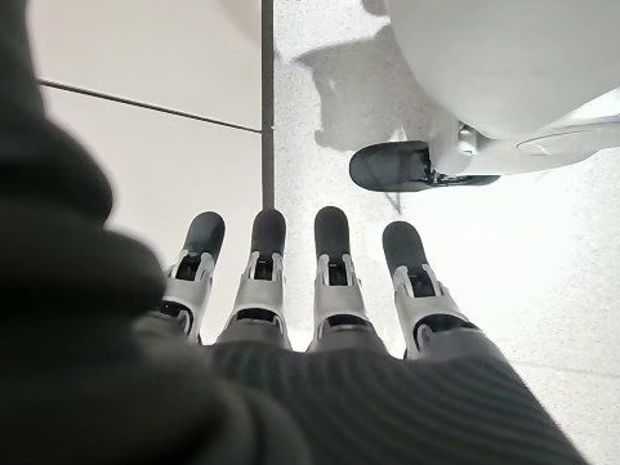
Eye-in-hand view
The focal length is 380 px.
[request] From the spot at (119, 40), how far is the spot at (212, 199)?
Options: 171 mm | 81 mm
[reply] 171 mm
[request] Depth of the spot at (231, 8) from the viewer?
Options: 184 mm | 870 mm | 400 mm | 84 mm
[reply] 400 mm
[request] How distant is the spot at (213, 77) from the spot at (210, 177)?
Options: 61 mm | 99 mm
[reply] 99 mm
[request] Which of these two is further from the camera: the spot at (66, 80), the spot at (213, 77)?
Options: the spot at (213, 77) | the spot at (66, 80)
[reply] the spot at (213, 77)
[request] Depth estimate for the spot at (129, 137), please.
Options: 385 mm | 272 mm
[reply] 272 mm
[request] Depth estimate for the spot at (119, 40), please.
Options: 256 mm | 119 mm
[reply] 256 mm
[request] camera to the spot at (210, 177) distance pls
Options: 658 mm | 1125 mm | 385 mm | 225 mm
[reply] 385 mm
